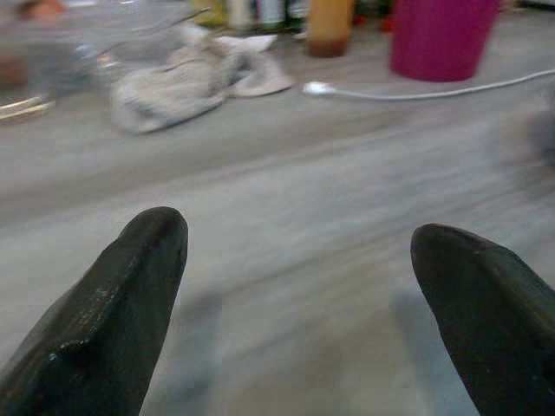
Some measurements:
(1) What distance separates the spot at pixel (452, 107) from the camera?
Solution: I'd say 11.0 inches.
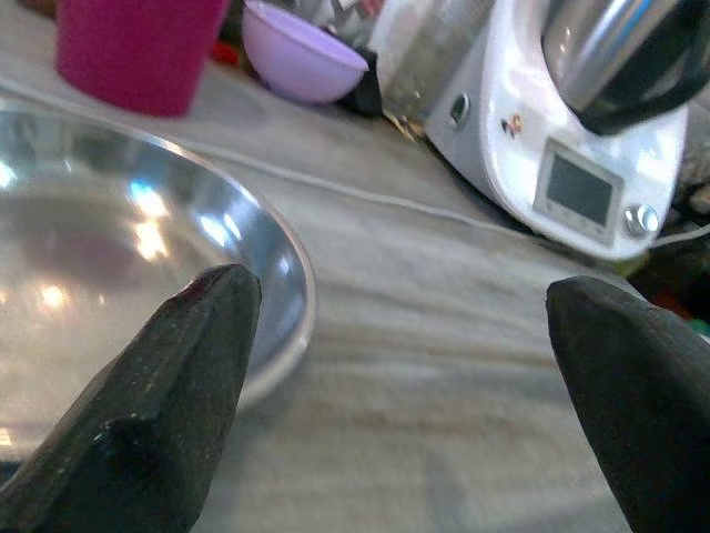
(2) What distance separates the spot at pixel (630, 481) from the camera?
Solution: I'd say 2.9 inches.
